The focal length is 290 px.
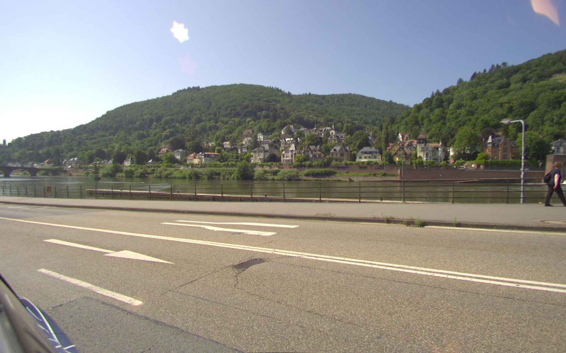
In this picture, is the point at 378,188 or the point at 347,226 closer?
the point at 347,226

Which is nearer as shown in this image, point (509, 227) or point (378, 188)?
point (509, 227)

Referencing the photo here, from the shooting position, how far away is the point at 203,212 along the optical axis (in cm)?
1418

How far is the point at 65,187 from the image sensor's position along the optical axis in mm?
24592

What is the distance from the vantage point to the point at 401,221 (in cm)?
984

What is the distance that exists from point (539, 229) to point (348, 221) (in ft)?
17.3

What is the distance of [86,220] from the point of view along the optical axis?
12967 millimetres

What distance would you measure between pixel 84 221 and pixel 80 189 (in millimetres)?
13729

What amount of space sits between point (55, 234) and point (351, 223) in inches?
380

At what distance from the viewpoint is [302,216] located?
11.6 meters

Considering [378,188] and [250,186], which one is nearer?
[378,188]

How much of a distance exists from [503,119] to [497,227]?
334 inches

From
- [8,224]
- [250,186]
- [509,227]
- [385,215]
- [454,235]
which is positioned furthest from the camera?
[250,186]

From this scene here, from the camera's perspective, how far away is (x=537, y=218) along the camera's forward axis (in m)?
9.36

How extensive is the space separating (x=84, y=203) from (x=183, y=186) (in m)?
8.40

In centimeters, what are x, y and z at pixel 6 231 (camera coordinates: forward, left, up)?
(995, 919, -184)

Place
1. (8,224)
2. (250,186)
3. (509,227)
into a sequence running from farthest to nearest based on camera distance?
(250,186) → (8,224) → (509,227)

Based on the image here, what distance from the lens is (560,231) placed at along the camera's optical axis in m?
7.92

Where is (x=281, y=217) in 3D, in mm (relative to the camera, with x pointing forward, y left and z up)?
(11812, -129, -1635)

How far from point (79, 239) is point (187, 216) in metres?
6.07

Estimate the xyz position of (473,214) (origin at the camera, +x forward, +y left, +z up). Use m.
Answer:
(10.21, -6.78, -1.32)

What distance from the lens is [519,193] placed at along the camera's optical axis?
12.2 metres

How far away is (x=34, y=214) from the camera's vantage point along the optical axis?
625 inches
